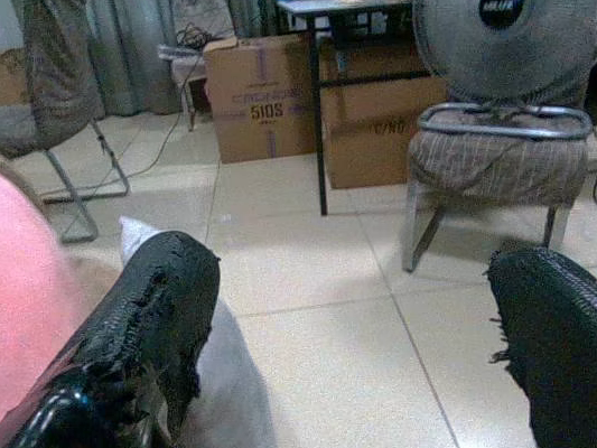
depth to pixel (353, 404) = 957 millimeters.
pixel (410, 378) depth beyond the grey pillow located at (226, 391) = 367 millimeters.
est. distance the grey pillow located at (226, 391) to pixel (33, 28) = 1269 millimeters.
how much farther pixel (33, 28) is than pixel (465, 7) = 329 millimeters.
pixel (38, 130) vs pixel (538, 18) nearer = Pixel (538, 18).
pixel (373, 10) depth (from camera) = 1310 millimeters.
